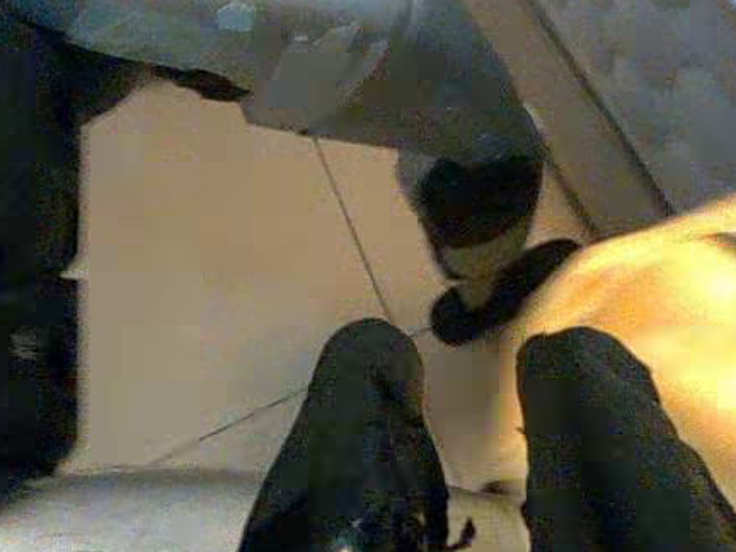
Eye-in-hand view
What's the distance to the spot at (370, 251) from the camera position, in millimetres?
835 millimetres
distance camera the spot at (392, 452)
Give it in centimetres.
7.2 centimetres
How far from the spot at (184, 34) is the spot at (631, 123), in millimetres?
381 millimetres
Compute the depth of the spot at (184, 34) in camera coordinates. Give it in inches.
9.6 inches
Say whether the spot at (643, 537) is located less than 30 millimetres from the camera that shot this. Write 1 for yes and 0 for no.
0
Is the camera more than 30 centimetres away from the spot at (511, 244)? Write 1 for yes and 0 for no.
1
